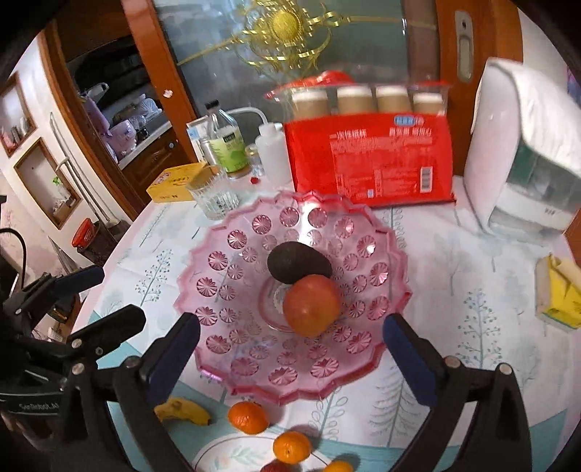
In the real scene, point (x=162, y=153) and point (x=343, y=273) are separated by 150.7 cm, point to point.
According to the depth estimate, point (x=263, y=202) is 32.8 cm from the camera.
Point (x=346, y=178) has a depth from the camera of 31.3 cm.
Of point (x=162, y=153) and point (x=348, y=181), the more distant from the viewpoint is point (x=162, y=153).
